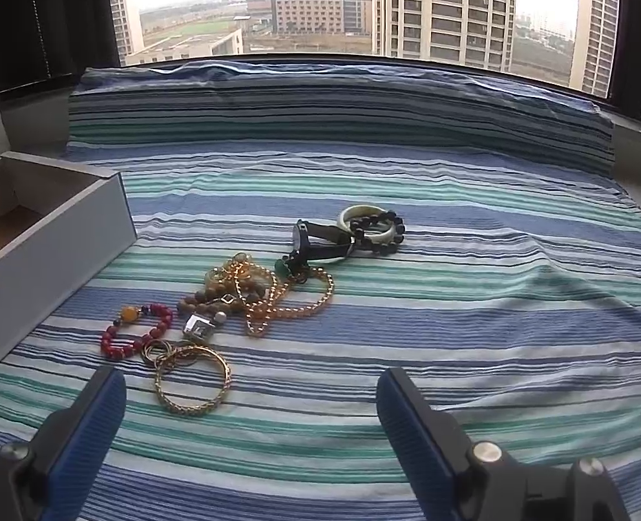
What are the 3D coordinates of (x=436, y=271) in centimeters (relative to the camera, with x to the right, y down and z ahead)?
(13.6, 1.3, 45.0)

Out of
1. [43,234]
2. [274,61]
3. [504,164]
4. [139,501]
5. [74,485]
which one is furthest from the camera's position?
[274,61]

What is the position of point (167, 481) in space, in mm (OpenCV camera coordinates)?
(-108, 167, 247)

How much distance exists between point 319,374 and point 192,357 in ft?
0.38

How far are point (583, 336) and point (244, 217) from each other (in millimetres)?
453

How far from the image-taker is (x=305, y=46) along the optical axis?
0.81 metres

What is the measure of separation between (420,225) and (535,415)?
29.3cm

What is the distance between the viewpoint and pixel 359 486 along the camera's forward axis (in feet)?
0.85

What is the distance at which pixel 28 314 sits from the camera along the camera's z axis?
0.34 metres

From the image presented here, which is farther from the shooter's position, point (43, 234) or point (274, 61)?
point (274, 61)

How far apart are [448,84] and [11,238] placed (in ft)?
2.67

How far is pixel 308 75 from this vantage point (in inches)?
27.06

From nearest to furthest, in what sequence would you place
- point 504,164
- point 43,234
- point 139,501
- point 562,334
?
1. point 139,501
2. point 43,234
3. point 562,334
4. point 504,164

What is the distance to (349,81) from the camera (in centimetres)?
68.7

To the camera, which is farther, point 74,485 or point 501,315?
point 501,315

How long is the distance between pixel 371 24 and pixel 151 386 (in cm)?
84.2

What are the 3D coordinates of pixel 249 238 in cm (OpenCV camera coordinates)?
(-8.7, -2.7, 48.6)

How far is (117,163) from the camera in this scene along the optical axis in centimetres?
66.1

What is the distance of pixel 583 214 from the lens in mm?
568

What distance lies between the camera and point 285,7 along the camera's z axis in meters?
0.76

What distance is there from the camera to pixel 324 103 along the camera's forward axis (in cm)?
70.5

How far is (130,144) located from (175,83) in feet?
0.53

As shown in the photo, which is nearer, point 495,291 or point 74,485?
point 74,485
